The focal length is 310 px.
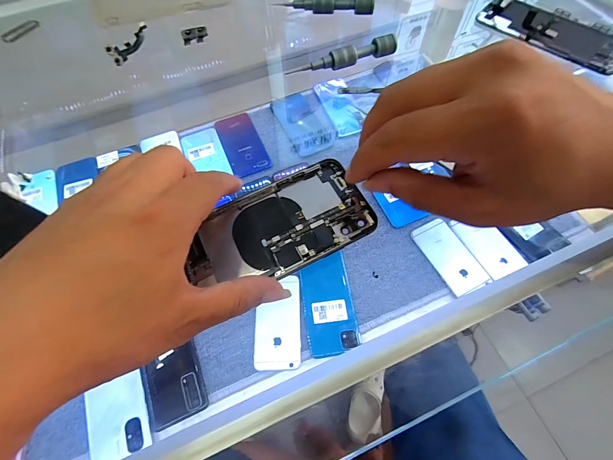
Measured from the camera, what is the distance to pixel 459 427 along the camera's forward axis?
1.539 ft

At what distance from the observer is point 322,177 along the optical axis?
9.49 inches

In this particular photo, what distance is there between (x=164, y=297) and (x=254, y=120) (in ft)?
1.83

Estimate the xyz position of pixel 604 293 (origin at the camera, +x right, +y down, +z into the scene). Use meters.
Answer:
(1.128, 0.241, 1.163)

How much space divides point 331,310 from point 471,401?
0.28m

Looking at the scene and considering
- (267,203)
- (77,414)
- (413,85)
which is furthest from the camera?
(77,414)

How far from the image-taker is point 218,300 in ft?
0.55

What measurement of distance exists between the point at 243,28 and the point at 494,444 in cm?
92.1

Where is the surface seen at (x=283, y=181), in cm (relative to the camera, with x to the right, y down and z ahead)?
(-1.7, -3.7, 23.6)

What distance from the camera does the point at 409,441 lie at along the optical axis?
0.50m

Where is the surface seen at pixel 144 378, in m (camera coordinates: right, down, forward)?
(-0.225, 0.206, 0.427)

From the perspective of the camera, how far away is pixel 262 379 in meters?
0.43

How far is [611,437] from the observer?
998 mm

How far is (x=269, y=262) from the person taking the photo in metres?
0.21

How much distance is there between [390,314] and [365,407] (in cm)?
61.5

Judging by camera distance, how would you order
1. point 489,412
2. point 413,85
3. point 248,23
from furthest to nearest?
point 248,23 > point 489,412 > point 413,85

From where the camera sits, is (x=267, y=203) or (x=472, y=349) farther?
(x=472, y=349)

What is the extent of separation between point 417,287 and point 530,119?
1.275ft

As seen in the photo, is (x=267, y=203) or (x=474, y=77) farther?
(x=267, y=203)

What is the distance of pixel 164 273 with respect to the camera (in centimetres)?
14.6

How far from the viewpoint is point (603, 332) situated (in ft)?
3.87

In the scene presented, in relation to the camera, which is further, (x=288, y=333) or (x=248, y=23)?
(x=248, y=23)

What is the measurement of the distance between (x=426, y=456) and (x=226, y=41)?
90.0cm
